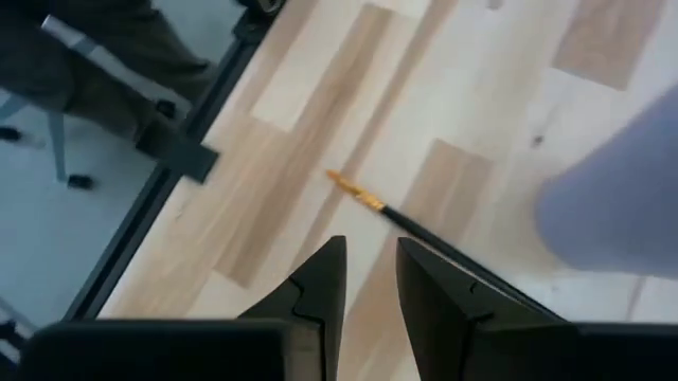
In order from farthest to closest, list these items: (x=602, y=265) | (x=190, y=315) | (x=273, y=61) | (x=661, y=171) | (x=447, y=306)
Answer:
(x=273, y=61) → (x=190, y=315) → (x=602, y=265) → (x=661, y=171) → (x=447, y=306)

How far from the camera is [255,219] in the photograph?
0.722 ft

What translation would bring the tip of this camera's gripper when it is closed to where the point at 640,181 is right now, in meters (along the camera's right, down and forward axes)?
(0.087, -0.022, 0.001)

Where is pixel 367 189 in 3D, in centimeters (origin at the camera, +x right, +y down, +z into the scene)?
(1.8, -0.1, 21.4)

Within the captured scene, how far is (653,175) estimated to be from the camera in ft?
0.339

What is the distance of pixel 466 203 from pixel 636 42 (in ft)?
0.486

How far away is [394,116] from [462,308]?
0.176 metres

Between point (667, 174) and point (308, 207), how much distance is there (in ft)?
0.543

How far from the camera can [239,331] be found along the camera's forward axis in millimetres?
34

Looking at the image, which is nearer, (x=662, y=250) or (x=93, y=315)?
(x=662, y=250)

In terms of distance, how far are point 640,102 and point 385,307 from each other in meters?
0.196

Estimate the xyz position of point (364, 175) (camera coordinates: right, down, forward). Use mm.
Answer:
(16, -11, 217)

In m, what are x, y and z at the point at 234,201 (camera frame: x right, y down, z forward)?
(-0.068, 0.006, 0.225)

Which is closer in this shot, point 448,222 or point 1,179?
point 448,222

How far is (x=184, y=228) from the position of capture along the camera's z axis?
0.740ft

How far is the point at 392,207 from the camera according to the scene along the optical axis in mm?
209

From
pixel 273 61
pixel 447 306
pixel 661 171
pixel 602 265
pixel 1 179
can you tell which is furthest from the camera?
pixel 1 179

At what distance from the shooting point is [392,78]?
9.00 inches

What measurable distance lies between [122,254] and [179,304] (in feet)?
0.178

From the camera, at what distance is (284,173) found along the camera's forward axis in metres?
0.224

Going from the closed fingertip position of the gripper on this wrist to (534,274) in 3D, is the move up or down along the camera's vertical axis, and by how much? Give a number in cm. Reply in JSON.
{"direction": "down", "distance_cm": 2.8}

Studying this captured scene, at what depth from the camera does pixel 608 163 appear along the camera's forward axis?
0.429ft

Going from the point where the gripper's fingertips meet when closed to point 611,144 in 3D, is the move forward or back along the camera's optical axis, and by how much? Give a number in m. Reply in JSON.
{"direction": "forward", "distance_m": 0.026}

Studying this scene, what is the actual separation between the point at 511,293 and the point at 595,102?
128mm

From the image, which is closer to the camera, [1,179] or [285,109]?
[285,109]

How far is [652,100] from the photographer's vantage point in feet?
0.666

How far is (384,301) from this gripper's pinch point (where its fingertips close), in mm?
102
